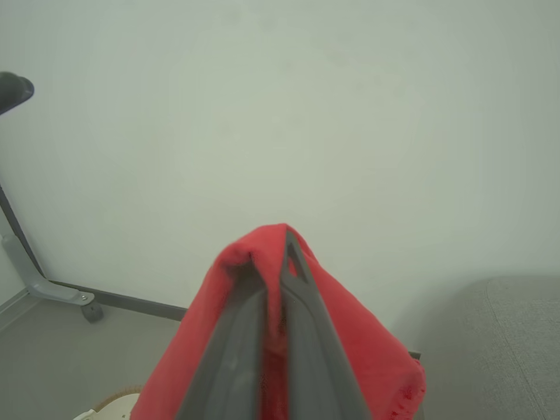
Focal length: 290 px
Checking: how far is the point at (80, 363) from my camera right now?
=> 651 millimeters
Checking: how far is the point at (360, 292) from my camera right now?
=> 551 millimeters
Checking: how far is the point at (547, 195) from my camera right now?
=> 381 millimeters
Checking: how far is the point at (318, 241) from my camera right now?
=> 533 millimeters
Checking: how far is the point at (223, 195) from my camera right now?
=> 557 millimeters
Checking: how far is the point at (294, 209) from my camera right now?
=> 521 millimeters
